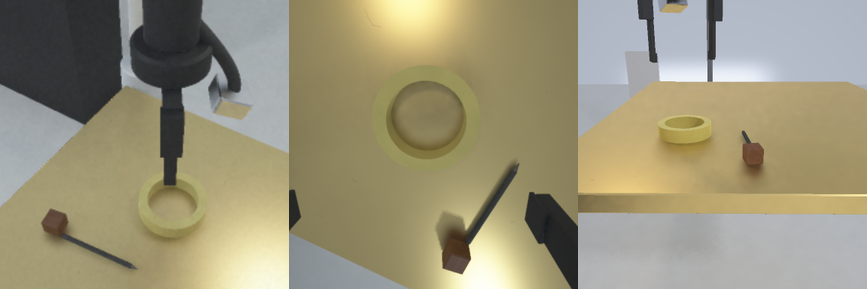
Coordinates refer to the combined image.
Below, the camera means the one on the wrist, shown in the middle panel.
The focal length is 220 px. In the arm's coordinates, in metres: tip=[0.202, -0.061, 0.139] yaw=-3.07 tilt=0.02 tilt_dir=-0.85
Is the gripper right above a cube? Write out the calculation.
Cube: at (455, 256)
Spot straight below the gripper: (427, 126)
Gap right in the image ≈ 0.034 m
Gap up in the image ≈ -0.148 m
Image right, in the arm's axes = (cos(yaw), sin(yaw)) = (cos(-3.07), sin(-3.07)) = (-0.997, -0.072)
Image up, in the arm's axes = (-sin(yaw), cos(yaw)) = (0.072, -0.997)
Move = gap right * image right + gap up * image up = 0.034 * (-0.997, -0.072) + (-0.148) * (0.072, -0.997) = (-0.045, 0.145) m
Target = tip + move = (0.202, -0.061) + (-0.045, 0.145) = (0.157, 0.084) m
Length of the move = sqrt((-0.045)^2 + 0.145^2) = 0.152 m
Lined up (within 0.02 m)? 0.152 >= 0.02, so no
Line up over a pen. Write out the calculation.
Pen: at (492, 204)
Spot straight below the gripper: (427, 126)
Gap right in the image ≈ 0.076 m
Gap up in the image ≈ -0.091 m
Image right, in the arm's axes = (cos(yaw), sin(yaw)) = (cos(-3.07), sin(-3.07)) = (-0.997, -0.072)
Image up, in the arm's axes = (-sin(yaw), cos(yaw)) = (0.072, -0.997)
Move = gap right * image right + gap up * image up = 0.076 * (-0.997, -0.072) + (-0.091) * (0.072, -0.997) = (-0.082, 0.085) m
Target = tip + move = (0.202, -0.061) + (-0.082, 0.085) = (0.120, 0.024) m
Length of the move = sqrt((-0.082)^2 + 0.085^2) = 0.118 m
Lined up to begin with (within 0.02 m)? 0.118 >= 0.02, so no
